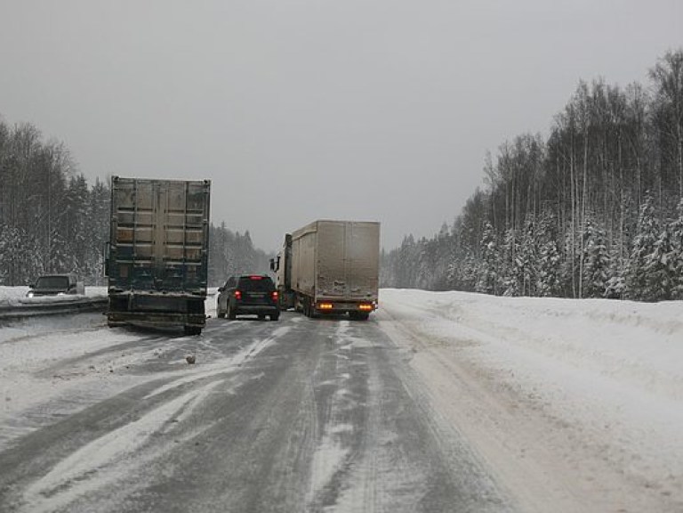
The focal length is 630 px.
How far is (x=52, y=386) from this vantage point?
8594 mm

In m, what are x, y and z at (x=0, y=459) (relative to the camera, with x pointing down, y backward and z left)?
(1.68, -5.25, 2.83)

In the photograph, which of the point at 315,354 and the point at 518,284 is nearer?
the point at 315,354

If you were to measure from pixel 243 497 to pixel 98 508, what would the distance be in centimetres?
96

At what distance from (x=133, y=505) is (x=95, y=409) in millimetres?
3389

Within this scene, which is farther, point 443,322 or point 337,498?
point 443,322

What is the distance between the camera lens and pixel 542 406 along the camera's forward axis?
796cm

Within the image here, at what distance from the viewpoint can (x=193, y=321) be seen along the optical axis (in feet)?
54.1

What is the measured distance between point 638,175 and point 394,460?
4504 centimetres

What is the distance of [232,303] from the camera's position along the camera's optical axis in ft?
80.1

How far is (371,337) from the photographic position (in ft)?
57.8

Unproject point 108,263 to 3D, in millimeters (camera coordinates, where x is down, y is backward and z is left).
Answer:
(174, -16484, 6089)

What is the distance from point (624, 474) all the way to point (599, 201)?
2104 inches

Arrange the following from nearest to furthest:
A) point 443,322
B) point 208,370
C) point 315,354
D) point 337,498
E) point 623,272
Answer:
point 337,498
point 208,370
point 315,354
point 443,322
point 623,272

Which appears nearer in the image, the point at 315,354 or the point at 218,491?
the point at 218,491

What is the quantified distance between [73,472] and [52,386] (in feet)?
13.5

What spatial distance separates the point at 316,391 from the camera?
29.1 feet

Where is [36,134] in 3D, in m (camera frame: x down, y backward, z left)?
(-12.96, -67.00, 32.29)

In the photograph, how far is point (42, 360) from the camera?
1092cm

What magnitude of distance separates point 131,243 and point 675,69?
37.0m

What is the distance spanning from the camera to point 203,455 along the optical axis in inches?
218

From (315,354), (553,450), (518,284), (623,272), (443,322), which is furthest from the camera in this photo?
(518,284)

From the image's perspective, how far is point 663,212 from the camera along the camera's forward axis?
4488 cm
